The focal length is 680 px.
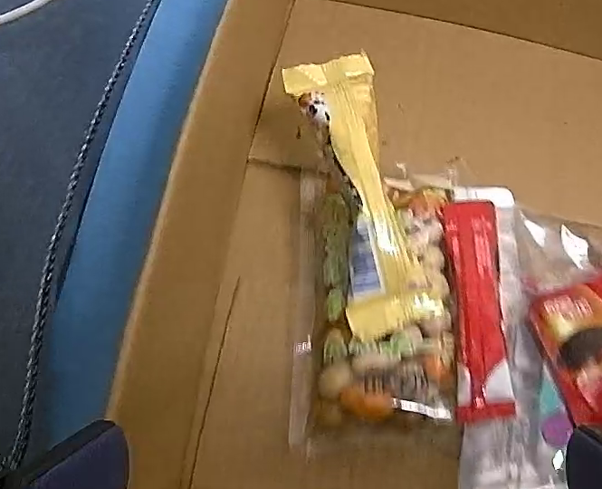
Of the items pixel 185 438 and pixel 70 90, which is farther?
pixel 70 90

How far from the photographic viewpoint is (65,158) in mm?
308

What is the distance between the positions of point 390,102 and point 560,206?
0.108 meters

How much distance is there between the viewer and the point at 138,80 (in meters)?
0.397

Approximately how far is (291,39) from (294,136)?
0.071 metres

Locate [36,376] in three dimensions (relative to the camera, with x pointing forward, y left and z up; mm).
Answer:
(286, 121, -59)

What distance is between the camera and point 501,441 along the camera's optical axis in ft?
0.849

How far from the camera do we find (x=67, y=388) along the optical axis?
12.05 inches

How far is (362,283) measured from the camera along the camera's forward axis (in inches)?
10.60

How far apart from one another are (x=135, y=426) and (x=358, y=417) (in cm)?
10.5

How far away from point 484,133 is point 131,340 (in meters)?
0.242

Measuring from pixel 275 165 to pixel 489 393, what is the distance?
155 millimetres

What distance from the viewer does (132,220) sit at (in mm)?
355

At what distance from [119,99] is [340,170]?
175 mm

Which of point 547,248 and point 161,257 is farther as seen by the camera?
point 547,248

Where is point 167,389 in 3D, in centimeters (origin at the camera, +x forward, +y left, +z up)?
(22.9, 4.7, -5.0)

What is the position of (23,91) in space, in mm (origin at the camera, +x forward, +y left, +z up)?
(263, 117, 64)

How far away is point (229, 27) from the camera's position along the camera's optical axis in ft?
0.846

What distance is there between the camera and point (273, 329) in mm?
297

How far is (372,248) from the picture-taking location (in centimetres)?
26.7

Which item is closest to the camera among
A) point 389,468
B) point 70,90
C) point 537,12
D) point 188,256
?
point 188,256

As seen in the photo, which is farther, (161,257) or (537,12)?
(537,12)

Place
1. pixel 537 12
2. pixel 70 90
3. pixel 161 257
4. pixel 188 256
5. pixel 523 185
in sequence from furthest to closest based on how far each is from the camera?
1. pixel 537 12
2. pixel 523 185
3. pixel 70 90
4. pixel 188 256
5. pixel 161 257
